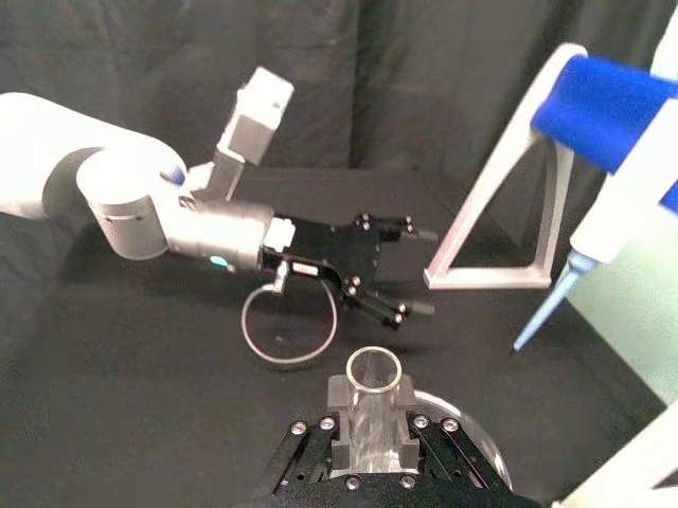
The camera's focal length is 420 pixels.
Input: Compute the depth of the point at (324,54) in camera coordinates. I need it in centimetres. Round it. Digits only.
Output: 66
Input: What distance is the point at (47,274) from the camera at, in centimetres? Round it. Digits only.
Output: 85
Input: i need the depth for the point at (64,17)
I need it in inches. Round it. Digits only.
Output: 24
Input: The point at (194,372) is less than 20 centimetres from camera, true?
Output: No.
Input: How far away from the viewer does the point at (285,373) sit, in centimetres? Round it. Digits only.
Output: 38
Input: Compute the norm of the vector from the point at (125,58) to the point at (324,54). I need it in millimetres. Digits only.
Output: 308
